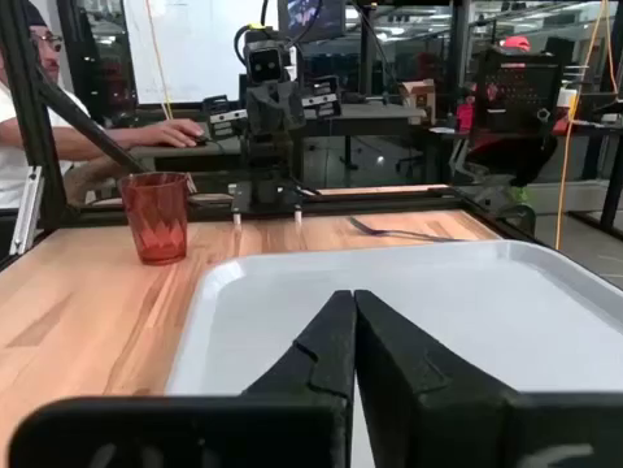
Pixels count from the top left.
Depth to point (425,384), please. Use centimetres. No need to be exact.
Maybe 6 cm.

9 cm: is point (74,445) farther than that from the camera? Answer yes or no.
no

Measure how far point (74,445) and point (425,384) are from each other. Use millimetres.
45 mm

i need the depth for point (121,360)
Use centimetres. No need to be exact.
About 37 cm.

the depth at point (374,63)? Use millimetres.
The camera is 1489 mm from point (374,63).

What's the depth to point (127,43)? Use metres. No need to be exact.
2.52 m from the camera.

